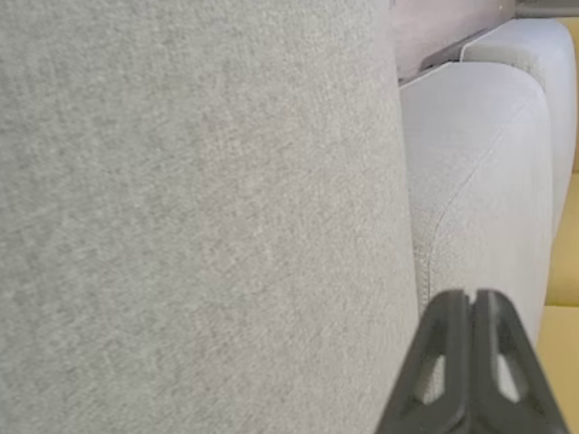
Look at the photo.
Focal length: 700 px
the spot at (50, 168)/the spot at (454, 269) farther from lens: The spot at (454, 269)
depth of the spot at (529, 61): 168 cm
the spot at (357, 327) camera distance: 29 cm
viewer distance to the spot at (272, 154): 22 cm
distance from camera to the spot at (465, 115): 99 cm
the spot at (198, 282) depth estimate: 19 cm
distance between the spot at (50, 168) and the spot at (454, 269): 55 cm
